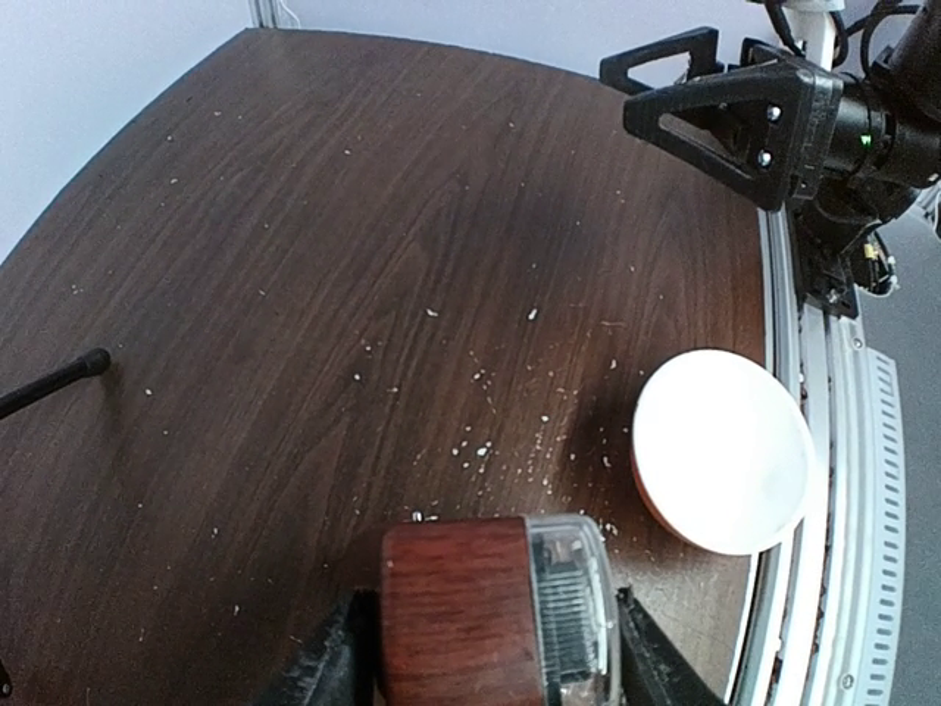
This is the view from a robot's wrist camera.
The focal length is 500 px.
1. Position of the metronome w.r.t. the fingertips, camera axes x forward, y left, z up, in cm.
(-2.3, 0.0, 1.6)
